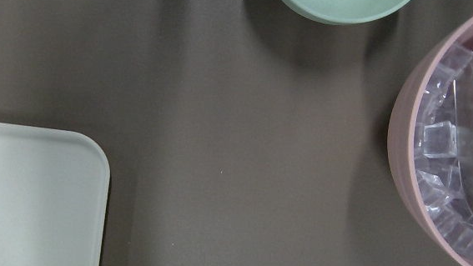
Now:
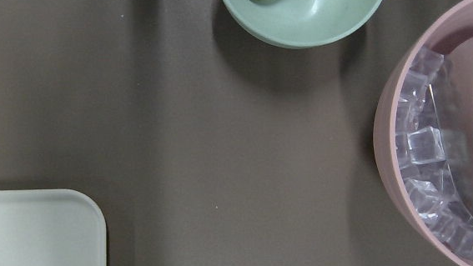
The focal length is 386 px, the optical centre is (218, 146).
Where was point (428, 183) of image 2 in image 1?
[435, 177]
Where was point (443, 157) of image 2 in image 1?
[455, 153]
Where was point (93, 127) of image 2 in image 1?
[109, 74]
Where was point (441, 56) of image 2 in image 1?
[471, 53]
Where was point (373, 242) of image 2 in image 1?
[368, 228]
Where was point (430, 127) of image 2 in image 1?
[449, 123]
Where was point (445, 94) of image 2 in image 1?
[467, 92]
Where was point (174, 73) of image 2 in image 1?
[198, 32]
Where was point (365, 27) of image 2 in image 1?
[398, 13]
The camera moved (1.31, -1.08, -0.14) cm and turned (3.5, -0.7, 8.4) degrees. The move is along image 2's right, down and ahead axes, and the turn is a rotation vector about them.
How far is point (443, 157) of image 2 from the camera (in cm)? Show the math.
Match in image 1: (455, 153)
Lens distortion: small
Without the rotation = (455, 153) rotated by (-3.5, 0.7, -8.4) degrees = (462, 141)
Disparity in x = 462 - 443 = 19 px
Pixels from centre = 462 - 218 = 244 px
Depth = (focal length · move right - pixels from centre · move ahead) / disparity = (386 · 1.31 - 244 · (-0.14)) / 19 = (505.66 - (-34.16)) / 19 = 539.82 / 19 = 28.4 cm
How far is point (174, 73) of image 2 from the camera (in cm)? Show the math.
Match in image 1: (198, 32)
Lens distortion: small
Without the rotation = (198, 32) rotated by (-3.5, 0.7, -8.4) degrees = (189, 61)
Disparity in x = 189 - 174 = 15 px
Pixels from centre = 189 - 218 = -29 px
Depth = (focal length · move right - pixels from centre · move ahead) / disparity = (386 · 1.31 - (-29) · (-0.14)) / 15 = (505.66 - 4.06) / 15 = 501.6 / 15 = 33.4 cm
